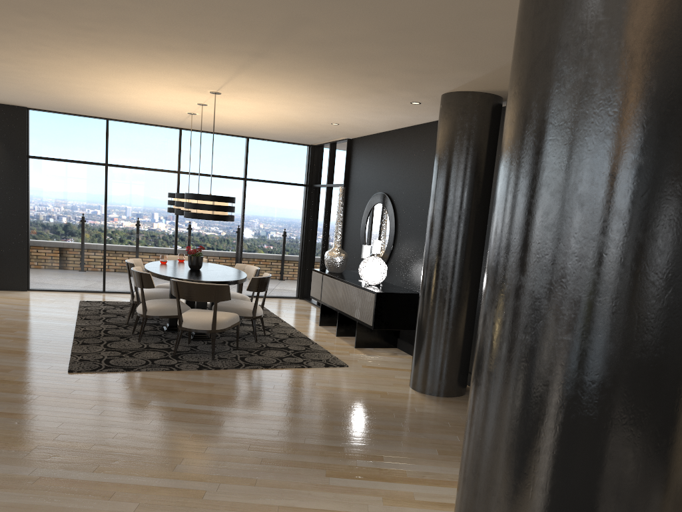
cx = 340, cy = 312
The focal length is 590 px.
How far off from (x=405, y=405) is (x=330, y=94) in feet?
10.0

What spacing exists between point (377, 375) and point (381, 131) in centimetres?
360

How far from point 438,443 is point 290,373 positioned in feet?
6.49

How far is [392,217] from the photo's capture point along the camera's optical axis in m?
7.57

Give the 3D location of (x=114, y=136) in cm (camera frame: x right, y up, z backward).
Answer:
(-355, 276, -921)

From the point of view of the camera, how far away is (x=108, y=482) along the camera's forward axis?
3328mm

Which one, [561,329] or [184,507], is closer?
[561,329]

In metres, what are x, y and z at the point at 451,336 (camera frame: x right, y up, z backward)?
(1.02, -0.22, -5.41)

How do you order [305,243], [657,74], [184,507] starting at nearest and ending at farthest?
[657,74] < [184,507] < [305,243]

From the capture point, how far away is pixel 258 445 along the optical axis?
4.02 meters

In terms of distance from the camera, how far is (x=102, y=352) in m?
5.94

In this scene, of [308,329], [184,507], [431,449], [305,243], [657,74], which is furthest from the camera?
[305,243]

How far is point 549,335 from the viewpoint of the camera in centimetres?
136

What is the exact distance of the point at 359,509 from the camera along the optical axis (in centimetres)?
328

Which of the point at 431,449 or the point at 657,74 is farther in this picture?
the point at 431,449

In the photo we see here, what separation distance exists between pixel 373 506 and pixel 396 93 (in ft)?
12.4

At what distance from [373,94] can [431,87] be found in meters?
0.70

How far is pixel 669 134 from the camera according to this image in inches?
49.7

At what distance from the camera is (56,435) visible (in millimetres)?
3903

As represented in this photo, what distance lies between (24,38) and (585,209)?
15.9 feet

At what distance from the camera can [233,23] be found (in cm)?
375

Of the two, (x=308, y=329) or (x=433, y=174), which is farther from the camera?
(x=308, y=329)

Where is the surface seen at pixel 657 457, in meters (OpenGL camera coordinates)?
(0.77, -0.35, -1.43)
